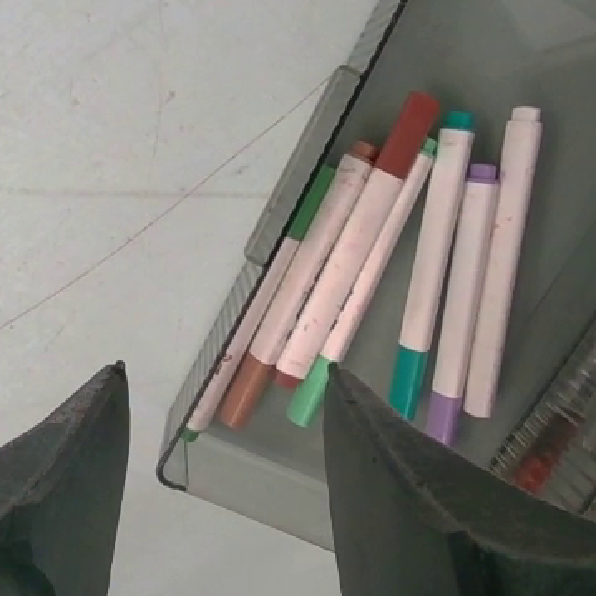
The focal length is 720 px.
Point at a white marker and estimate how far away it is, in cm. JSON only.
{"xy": [347, 186], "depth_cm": 26.9}
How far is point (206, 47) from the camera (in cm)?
27.1
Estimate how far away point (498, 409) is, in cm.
30.4
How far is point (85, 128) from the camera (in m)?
0.275
